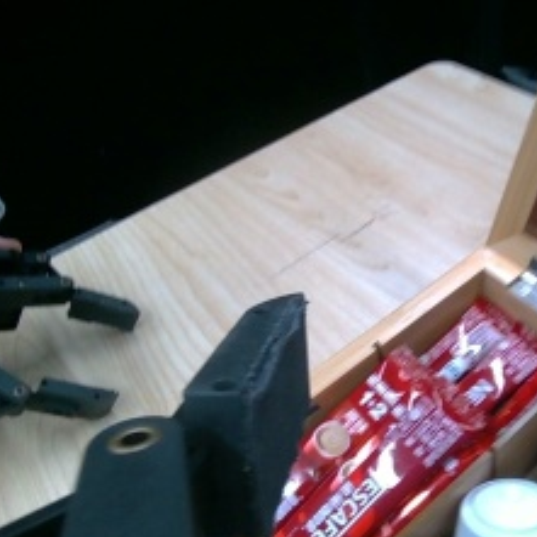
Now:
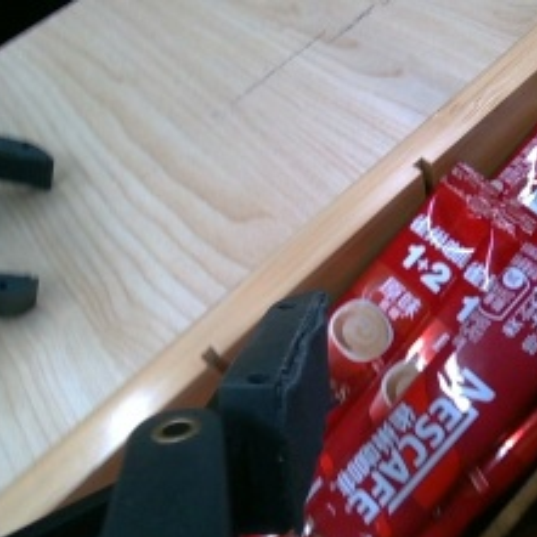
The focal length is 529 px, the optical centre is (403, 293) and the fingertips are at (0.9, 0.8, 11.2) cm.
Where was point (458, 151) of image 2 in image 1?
[400, 338]
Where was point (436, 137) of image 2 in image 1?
[388, 328]
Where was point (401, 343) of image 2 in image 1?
[353, 448]
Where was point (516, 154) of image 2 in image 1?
[439, 339]
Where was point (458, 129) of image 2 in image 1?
[400, 326]
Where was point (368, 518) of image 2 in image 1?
out of view
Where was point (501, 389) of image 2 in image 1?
[401, 476]
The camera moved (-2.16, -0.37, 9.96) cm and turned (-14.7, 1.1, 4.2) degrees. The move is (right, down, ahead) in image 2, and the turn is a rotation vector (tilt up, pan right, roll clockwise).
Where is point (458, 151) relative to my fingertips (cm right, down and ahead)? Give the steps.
Same point in image 1: (400, 338)
Lens distortion: small
Without the rotation = (400, 338) rotated by (14.7, -1.1, -4.2) degrees = (388, 202)
Parallax in x = 388 - 458 = -70 px
Pixels from centre = 388 - 403 = -15 px
Depth = (focal length * move right - pixels from centre * move ahead) / parallax = (529 * (-2.16) - (-15) * 9.96) / (-70) = (-1142.64 - (-149.4)) / (-70) = -993.24 / (-70) = 14.2 cm
Right of the camera = (x - centre x) * depth / focal length = (458 - 403) * 14.2 / 529 = 1.5 cm
Down from the camera = (y - centre y) * depth / focal length = (151 - 293) * 14.2 / 529 = -3.8 cm
Offset = (right, down, depth) - fingertips = (1.5, -3.8, 14.2) - (0.9, 0.8, 11.2) = (0.6, -4.6, 3.0) cm
If I closed now, would that point be between the fingertips? no
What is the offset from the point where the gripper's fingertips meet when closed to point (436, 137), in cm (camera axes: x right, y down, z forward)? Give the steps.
Same point in image 1: (388, 328)
Lens distortion: small
Without the rotation = (388, 328) rotated by (14.7, -1.1, -4.2) degrees = (375, 193)
Parallax in x = 375 - 436 = -61 px
Pixels from centre = 375 - 403 = -28 px
Depth = (focal length * move right - pixels from centre * move ahead) / parallax = (529 * (-2.16) - (-28) * 9.96) / (-61) = (-1142.64 - (-278.88)) / (-61) = -863.76 / (-61) = 14.2 cm
Right of the camera = (x - centre x) * depth / focal length = (436 - 403) * 14.2 / 529 = 0.9 cm
Down from the camera = (y - centre y) * depth / focal length = (137 - 293) * 14.2 / 529 = -4.2 cm
Offset = (right, down, depth) - fingertips = (0.9, -4.2, 14.2) - (0.9, 0.8, 11.2) = (0.0, -5.0, 3.0) cm
If I closed now, would that point be between the fingertips? no
